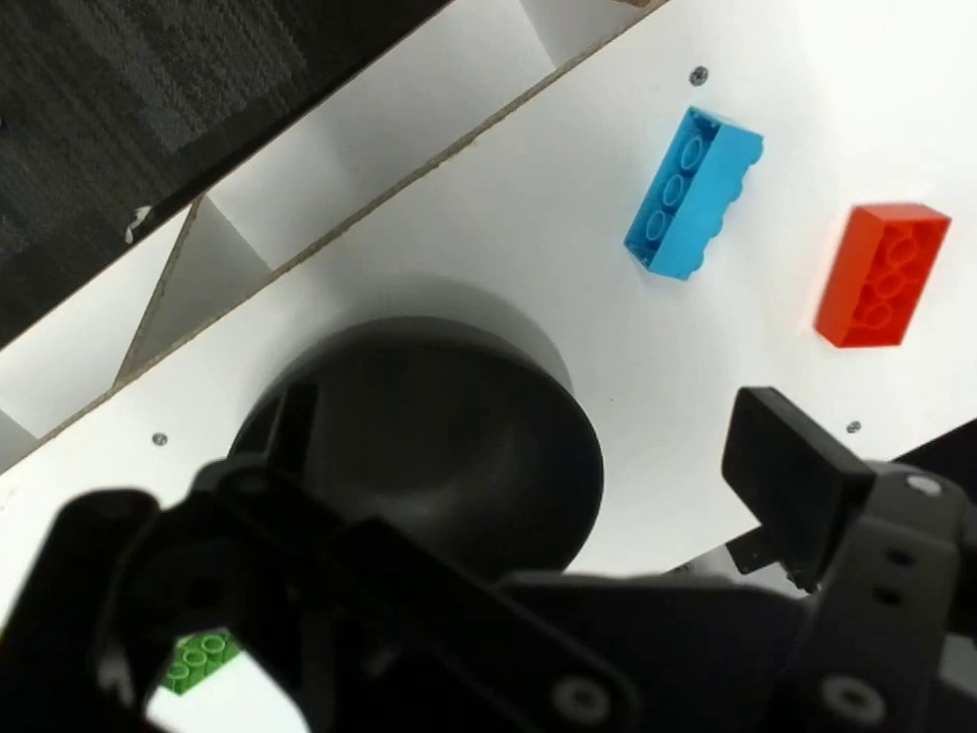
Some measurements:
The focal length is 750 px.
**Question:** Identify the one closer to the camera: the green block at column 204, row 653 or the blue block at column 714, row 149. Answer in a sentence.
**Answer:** In the comparison between the green block at column 204, row 653 and the blue block at column 714, row 149, the closer to the camera is the blue block.

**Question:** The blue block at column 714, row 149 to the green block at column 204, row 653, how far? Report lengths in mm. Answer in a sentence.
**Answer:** Measured point to point, the blue block at column 714, row 149 and the green block at column 204, row 653 are 378 millimeters apart.

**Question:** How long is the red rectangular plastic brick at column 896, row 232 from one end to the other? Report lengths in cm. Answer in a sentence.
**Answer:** The real-world length of the red rectangular plastic brick at column 896, row 232 comes to approximately 6.8 centimeters.

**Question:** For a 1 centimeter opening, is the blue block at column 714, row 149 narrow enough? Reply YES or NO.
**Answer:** NO

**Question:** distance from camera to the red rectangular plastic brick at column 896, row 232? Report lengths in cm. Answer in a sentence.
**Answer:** The camera sees the red rectangular plastic brick at column 896, row 232 at a depth of 32.8 centimeters.

